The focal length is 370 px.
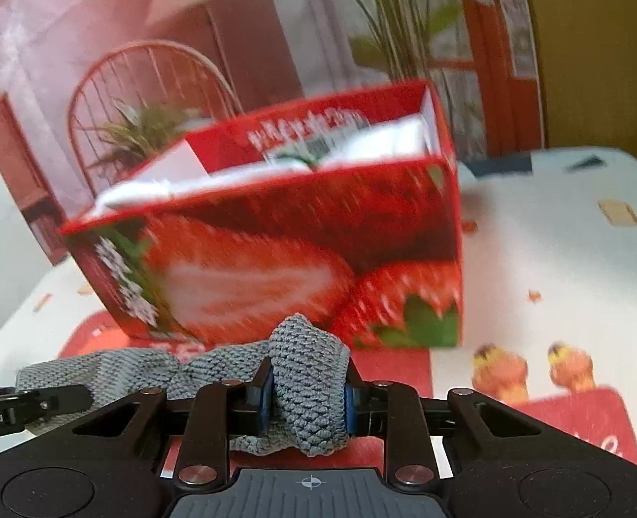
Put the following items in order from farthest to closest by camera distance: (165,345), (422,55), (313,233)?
(422,55) → (165,345) → (313,233)

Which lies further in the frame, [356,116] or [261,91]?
[261,91]

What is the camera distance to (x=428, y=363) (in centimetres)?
21.7

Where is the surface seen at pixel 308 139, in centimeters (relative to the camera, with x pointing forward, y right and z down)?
(39.1, -1.0, -13.2)

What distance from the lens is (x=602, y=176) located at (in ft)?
1.103

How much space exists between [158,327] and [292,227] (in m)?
0.175

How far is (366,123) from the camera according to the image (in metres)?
0.364

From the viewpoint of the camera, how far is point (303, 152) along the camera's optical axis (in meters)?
0.401

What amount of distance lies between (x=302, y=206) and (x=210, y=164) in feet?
0.992

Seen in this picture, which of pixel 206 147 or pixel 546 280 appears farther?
pixel 206 147

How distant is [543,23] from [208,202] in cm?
56.4

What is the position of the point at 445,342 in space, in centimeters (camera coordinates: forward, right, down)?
(21.8, 8.0, 5.2)

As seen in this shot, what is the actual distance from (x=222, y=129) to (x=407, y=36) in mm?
314

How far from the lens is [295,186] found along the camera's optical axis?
17.8 cm

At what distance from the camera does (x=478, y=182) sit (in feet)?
1.289

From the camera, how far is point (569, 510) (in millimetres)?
38

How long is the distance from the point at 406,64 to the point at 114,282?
498 mm

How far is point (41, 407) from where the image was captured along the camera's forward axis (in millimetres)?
160

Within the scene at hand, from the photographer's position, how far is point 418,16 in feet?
1.473

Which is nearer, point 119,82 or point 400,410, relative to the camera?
point 400,410

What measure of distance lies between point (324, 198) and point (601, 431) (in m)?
0.198

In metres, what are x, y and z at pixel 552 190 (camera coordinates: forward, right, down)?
(0.340, 0.256, -0.078)

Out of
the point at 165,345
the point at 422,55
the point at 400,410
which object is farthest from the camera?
the point at 422,55
